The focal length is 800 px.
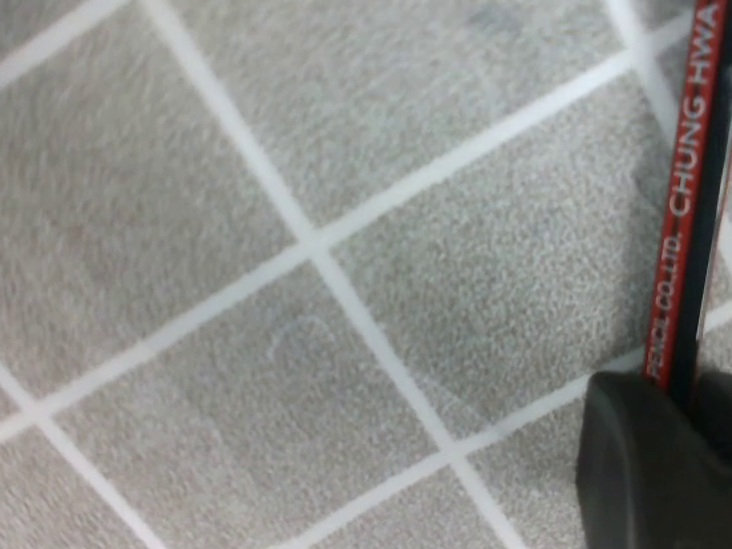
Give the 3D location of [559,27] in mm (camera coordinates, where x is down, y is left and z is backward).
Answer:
(-30, -23, -97)

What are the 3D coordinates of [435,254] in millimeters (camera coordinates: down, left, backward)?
(-3, -9, -108)

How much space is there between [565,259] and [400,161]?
0.085 feet

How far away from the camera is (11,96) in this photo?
10.0 centimetres

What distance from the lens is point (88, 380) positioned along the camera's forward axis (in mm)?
114

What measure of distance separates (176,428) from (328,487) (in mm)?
24

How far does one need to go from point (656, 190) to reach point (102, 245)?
0.238ft

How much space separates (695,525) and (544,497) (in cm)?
5.1

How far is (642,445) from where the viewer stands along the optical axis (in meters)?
0.090

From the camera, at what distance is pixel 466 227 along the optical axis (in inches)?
4.19

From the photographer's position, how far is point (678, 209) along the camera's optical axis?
0.337 feet

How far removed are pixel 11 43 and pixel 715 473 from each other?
0.094 m

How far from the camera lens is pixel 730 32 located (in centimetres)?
9.3

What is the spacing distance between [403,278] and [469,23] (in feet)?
0.111

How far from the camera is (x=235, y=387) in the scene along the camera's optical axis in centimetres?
11.5

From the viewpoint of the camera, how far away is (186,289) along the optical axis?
109mm

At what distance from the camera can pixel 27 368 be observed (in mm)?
114

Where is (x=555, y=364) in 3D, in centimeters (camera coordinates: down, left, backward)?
(1.3, -2.7, -11.4)
